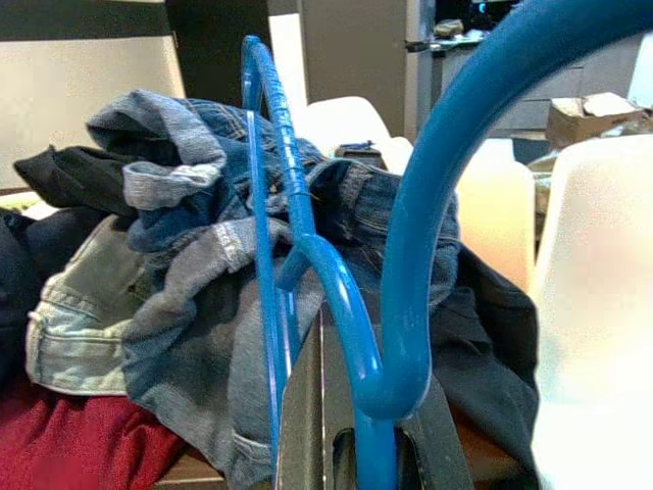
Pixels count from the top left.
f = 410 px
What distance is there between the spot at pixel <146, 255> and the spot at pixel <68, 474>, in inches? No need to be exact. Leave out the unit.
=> 5
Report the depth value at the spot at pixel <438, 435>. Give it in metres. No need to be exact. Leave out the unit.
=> 0.07
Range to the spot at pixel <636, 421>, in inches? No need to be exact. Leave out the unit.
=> 25
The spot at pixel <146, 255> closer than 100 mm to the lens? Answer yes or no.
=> no
